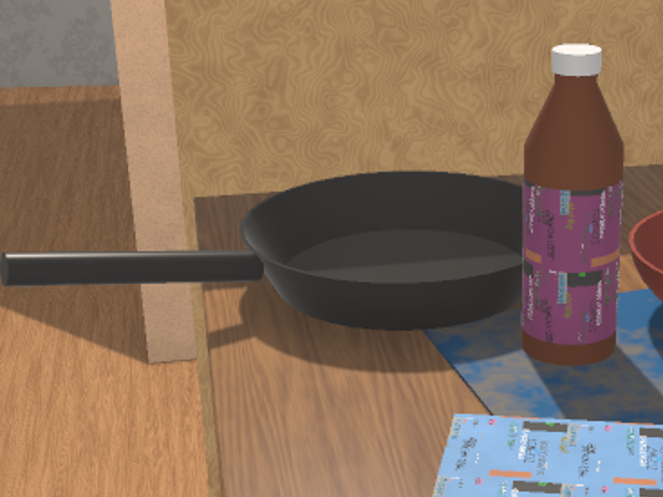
Prompt: From the camera's viewpoint, is pixel (89, 295) closer in than pixel (504, 105)? Answer in JSON.
Response: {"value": false}

Prompt: From the camera's viewpoint, is pixel (246, 56) closer in than pixel (65, 277)? Answer in JSON.
Response: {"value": false}

Prompt: From the camera's viewpoint, is pixel (578, 6) closer in than pixel (365, 479)? Answer in JSON.
Response: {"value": false}

Prompt: Camera-to-pixel (445, 203) range? I need it in metres. Answer in JSON.
Response: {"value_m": 1.08}

Prompt: Distance from pixel (445, 203) to pixel (578, 6)? I need it in metres. Answer in JSON.
Response: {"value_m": 0.28}

